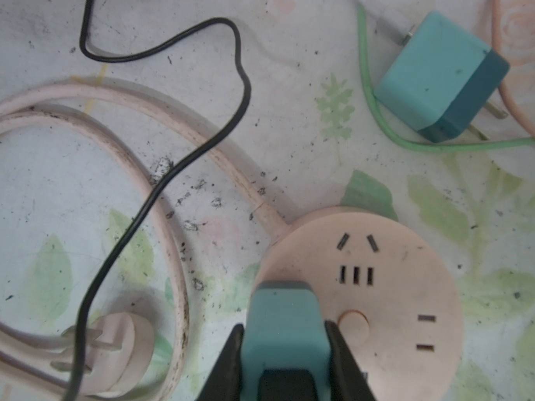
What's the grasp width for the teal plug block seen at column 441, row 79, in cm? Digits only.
4.4
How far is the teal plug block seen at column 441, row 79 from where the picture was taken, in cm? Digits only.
12.0
